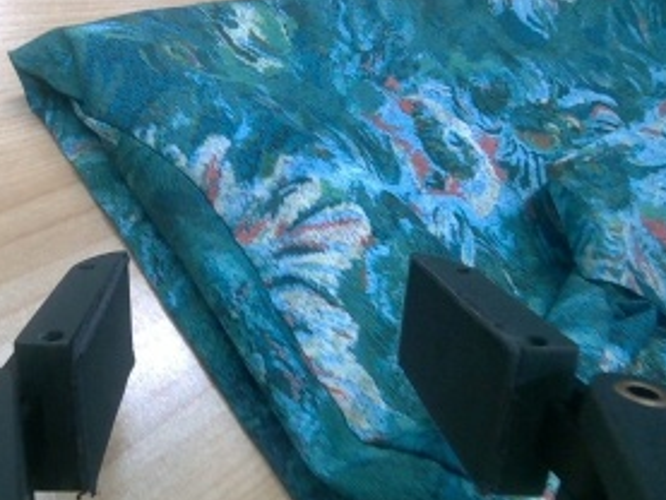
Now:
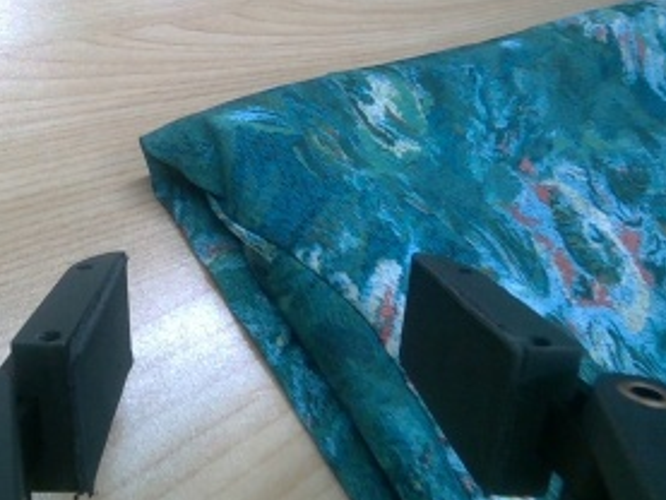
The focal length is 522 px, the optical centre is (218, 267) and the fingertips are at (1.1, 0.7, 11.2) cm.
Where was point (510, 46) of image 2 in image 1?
out of view
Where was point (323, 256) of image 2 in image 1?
[157, 133]
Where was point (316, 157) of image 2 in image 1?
[161, 58]
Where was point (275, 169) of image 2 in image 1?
[120, 67]
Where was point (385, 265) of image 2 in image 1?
[214, 139]
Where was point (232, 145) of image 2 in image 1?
[84, 50]
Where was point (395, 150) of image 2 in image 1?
[257, 66]
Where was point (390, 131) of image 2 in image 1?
[253, 50]
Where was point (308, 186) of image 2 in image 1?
[149, 79]
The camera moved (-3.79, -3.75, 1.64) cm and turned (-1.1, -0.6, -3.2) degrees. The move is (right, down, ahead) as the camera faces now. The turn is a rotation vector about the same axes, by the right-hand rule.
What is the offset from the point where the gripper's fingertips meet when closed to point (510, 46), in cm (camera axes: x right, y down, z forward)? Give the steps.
Same point in image 1: out of view, so can't triangulate
Estimated depth ≈ 20.5 cm
Right of the camera ≈ 11.6 cm
Down from the camera ≈ -8.8 cm
Offset = (right, down, depth) - fingertips = (11.6, -8.8, 20.5) - (1.1, 0.7, 11.2) = (10.5, -9.5, 9.3) cm
Between the fingers? no
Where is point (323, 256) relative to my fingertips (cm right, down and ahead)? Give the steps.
Same point in image 1: (157, 133)
Lens distortion: small
Without the rotation = (157, 133) rotated by (1.1, 0.6, 3.2) degrees = (170, 119)
Parallax in x = 170 - 323 = -153 px
Pixels from centre = 170 - 218 = -48 px
Depth = (focal length × move right - pixels from centre × move ahead) / parallax = (522 × (-3.79) - (-48) × 1.64) / (-153) = (-1978.38 - (-78.72)) / (-153) = -1899.66 / (-153) = 12.4 cm
Right of the camera = (x - centre x) × depth / focal length = (323 - 218) × 12.4 / 522 = 2.5 cm
Down from the camera = (y - centre y) × depth / focal length = (256 - 267) × 12.4 / 522 = -0.3 cm
Offset = (right, down, depth) - fingertips = (2.5, -0.3, 12.4) - (1.1, 0.7, 11.2) = (1.4, -1.0, 1.2) cm
Between the fingers? maybe
